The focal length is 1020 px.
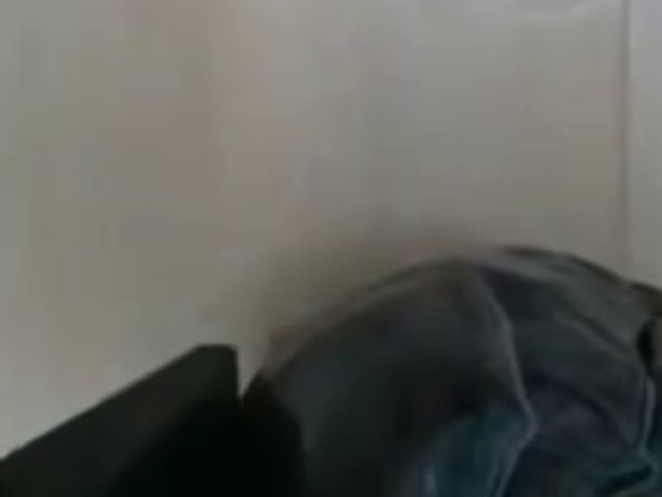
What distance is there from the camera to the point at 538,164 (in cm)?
11.4

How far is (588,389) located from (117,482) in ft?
0.126

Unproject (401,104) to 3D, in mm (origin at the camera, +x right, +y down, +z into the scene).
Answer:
(8, -16, 110)

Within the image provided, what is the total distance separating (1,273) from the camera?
0.112 meters

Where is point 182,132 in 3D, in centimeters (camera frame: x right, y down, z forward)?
(-1.5, -1.2, 10.9)

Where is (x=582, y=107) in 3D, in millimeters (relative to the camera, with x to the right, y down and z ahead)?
(28, -16, 112)

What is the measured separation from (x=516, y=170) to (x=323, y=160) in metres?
0.022

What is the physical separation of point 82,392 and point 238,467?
30 millimetres

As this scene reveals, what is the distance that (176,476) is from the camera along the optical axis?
8.8 cm

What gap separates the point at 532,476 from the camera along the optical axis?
0.263 feet

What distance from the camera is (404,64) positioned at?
0.109m

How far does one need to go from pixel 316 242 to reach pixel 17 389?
1.45 inches

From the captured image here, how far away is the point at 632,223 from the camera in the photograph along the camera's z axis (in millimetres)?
117

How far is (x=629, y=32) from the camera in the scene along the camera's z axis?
110mm

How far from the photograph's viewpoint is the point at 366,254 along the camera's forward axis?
0.378 ft

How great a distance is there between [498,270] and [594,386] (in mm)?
17

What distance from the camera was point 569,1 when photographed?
0.355ft
